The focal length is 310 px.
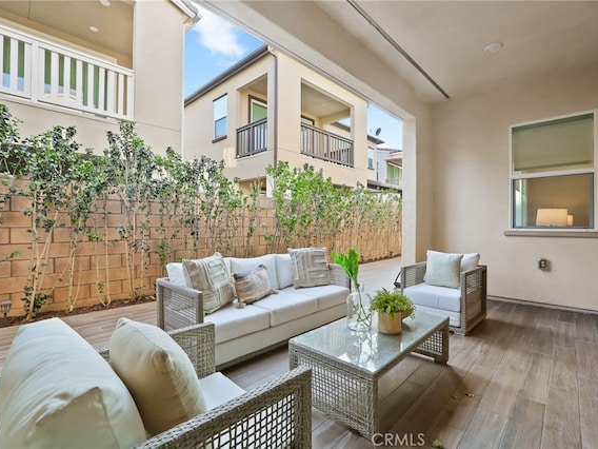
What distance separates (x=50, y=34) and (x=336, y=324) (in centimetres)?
682

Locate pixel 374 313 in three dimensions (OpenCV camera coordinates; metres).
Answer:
(0.64, 0.76, 2.65)

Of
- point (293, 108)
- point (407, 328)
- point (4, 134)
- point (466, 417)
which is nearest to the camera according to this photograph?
point (466, 417)

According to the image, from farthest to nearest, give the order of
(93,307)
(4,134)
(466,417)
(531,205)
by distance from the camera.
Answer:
(531,205)
(93,307)
(4,134)
(466,417)

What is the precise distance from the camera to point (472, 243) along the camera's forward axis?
16.1ft

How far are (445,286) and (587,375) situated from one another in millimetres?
1388

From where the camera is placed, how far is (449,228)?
5.14m

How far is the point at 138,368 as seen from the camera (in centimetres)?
105

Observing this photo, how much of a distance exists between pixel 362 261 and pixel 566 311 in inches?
172

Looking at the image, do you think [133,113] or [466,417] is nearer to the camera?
[466,417]

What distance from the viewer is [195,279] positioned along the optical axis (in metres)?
2.58

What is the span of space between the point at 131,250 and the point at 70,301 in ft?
2.65

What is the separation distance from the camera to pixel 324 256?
3691 mm

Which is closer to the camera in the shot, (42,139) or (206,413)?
(206,413)

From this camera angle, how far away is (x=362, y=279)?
5793 mm

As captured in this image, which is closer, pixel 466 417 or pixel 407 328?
pixel 466 417

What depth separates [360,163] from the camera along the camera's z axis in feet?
30.7

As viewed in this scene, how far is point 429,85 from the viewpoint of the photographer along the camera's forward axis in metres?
4.68

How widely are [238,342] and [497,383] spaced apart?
78.8 inches

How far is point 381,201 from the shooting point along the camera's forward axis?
8523 millimetres

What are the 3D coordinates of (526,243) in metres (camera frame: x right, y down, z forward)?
(3.27, 0.28, 4.46)

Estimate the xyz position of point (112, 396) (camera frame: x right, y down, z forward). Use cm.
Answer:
(-54, 50, 89)

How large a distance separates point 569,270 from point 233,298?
4.40 m
